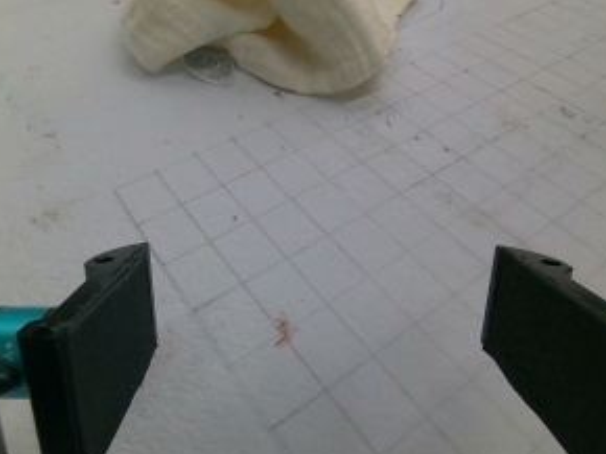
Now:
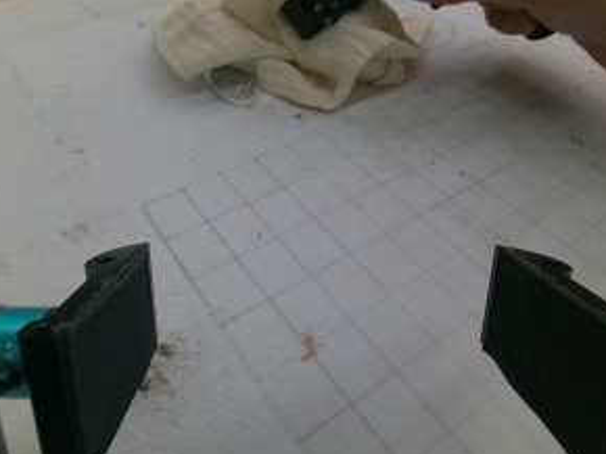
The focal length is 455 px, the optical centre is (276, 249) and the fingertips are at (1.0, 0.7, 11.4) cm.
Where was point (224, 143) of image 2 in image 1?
[200, 124]
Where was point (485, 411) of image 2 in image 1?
[464, 394]
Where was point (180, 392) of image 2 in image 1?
[149, 381]
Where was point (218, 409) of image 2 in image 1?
[188, 397]
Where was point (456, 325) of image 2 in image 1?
[436, 305]
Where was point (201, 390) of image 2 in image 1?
[171, 379]
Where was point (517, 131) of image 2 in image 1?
[504, 103]
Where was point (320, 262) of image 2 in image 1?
[297, 244]
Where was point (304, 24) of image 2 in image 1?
out of view
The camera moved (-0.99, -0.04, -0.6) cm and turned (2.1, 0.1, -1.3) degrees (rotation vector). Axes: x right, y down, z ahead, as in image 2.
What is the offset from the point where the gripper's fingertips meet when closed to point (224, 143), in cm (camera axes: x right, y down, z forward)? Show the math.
Same point in image 1: (200, 124)
Lens distortion: small
Corrected for the turn = (200, 124) rotated by (-2.1, -0.1, 1.3) degrees = (203, 140)
Parallax in x = 203 - 224 = -21 px
Pixels from centre = 203 - 276 = -73 px
Depth = (focal length * move right - pixels from centre * move ahead) / parallax = (455 * (-0.99) - (-73) * (-0.6)) / (-21) = (-450.45 - 43.8) / (-21) = -494.25 / (-21) = 23.5 cm
Right of the camera = (x - centre x) * depth / focal length = (224 - 276) * 23.5 / 455 = -2.7 cm
Down from the camera = (y - centre y) * depth / focal length = (143 - 249) * 23.5 / 455 = -5.5 cm
From the fingertips = (right, down, depth) - fingertips = (-2.7, -5.5, 23.5) - (1.0, 0.7, 11.4) = (-3.7, -6.2, 12.1) cm
Between the fingers? no
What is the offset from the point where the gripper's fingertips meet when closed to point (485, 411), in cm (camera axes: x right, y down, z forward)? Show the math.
Same point in image 1: (464, 394)
Lens distortion: small
Corrected for the turn = (464, 394) rotated by (-2.1, -0.1, 1.3) degrees = (462, 417)
Parallax in x = 462 - 485 = -23 px
Pixels from centre = 462 - 276 = 186 px
Depth = (focal length * move right - pixels from centre * move ahead) / parallax = (455 * (-0.99) - 186 * (-0.6)) / (-23) = (-450.45 - (-111.6)) / (-23) = -338.85 / (-23) = 14.7 cm
Right of the camera = (x - centre x) * depth / focal length = (485 - 276) * 14.7 / 455 = 6.8 cm
Down from the camera = (y - centre y) * depth / focal length = (411 - 249) * 14.7 / 455 = 5.2 cm
From the fingertips = (right, down, depth) - fingertips = (6.8, 5.2, 14.7) - (1.0, 0.7, 11.4) = (5.8, 4.5, 3.3) cm
Between the fingers? no
